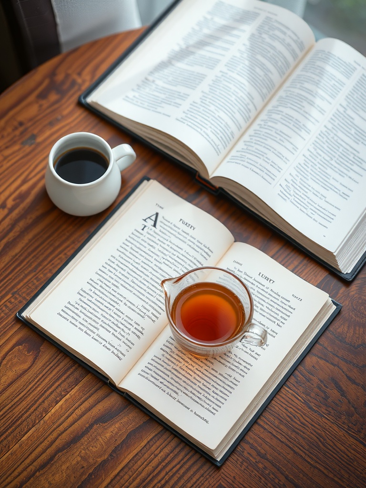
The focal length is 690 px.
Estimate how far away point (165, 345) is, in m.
0.766
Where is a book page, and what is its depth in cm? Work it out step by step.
Location: (238, 368)
Edges: (165, 420), (306, 282)
Span in the image = √((306 - 165)² + (420 - 282)²) = 197 px
Real span ≈ 21.5 cm
Distance = focal length · real span / span in the image = 690 · 21.5 / 197 = 75.3 cm
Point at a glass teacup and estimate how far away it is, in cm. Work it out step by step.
Location: (210, 311)
Edges: (162, 282), (264, 343)
Span in the image = √((264 - 162)² + (343 - 282)²) = 119 px
Real span ≈ 13.0 cm
Distance = focal length · real span / span in the image = 690 · 13.0 / 119 = 75.4 cm
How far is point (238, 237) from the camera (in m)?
0.831
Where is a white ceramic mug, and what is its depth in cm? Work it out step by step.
Location: (93, 188)
Edges: (55, 204), (127, 144)
Span in the image = √((127 - 55)² + (204 - 144)²) = 94 px
Real span ≈ 10.8 cm
Distance = focal length · real span / span in the image = 690 · 10.8 / 94 = 79.3 cm
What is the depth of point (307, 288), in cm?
78.8
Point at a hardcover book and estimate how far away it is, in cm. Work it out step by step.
Location: (139, 327)
Edges: (68, 261), (285, 378)
Span in the image = √((285 - 68)² + (378 - 261)²) = 247 px
Real span ≈ 27.7 cm
Distance = focal length · real span / span in the image = 690 · 27.7 / 247 = 77.4 cm
